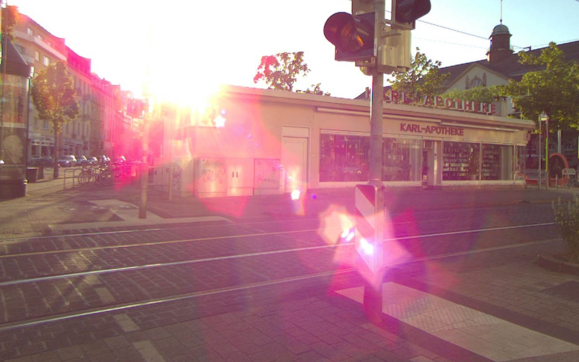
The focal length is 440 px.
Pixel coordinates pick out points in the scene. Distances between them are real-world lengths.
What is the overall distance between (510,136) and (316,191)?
598 inches

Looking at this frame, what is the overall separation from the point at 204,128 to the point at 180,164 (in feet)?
5.18

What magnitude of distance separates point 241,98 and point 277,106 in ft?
5.43

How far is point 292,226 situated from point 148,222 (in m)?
3.17

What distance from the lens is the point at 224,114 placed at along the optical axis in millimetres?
16438

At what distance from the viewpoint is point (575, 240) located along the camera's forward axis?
6288 millimetres

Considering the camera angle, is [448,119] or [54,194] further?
[448,119]

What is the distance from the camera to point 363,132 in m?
20.5

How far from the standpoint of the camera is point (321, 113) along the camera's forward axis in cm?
1902

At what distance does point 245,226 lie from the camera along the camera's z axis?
937cm

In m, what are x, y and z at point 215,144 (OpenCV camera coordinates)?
(-2.78, -1.32, 16.32)

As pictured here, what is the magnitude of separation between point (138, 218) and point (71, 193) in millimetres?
6975

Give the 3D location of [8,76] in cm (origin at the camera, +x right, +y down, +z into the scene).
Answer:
(-936, -334, 1396)

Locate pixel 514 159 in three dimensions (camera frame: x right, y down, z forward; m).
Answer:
(14.37, -1.35, 29.01)

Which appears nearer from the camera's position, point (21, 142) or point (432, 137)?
point (21, 142)

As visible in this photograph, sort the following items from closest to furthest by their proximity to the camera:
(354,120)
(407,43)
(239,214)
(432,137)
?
(407,43), (239,214), (354,120), (432,137)

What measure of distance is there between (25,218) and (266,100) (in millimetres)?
10313

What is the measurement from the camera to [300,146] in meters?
18.7

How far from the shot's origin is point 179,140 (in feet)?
55.6

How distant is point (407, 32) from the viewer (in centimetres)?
410

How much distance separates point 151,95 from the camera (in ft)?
33.2

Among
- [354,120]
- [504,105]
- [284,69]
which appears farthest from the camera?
[284,69]

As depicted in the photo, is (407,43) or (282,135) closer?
(407,43)
